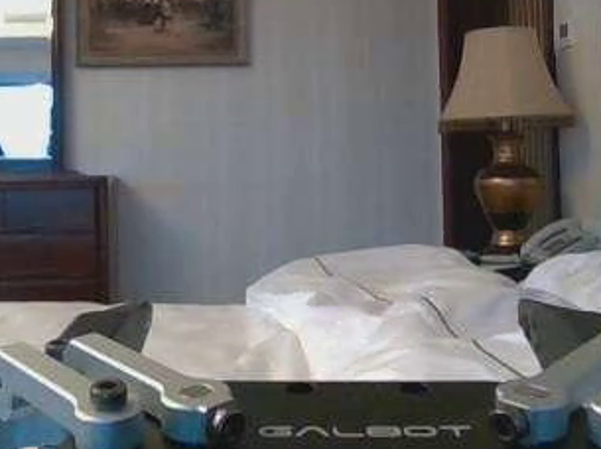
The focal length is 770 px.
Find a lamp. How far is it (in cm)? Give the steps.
Position in the image: (503, 91)
Endpoints: (476, 29), (536, 206)
Apparent size = √((536 − 476)² + (206 − 29)²) = 187 px
True size ≈ 59.8 cm
Distance = focal length × true size ÷ apparent size = 770 × 59.8 ÷ 187 = 246.2 cm
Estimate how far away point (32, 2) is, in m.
3.506
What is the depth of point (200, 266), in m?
3.595
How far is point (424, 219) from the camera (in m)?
3.758
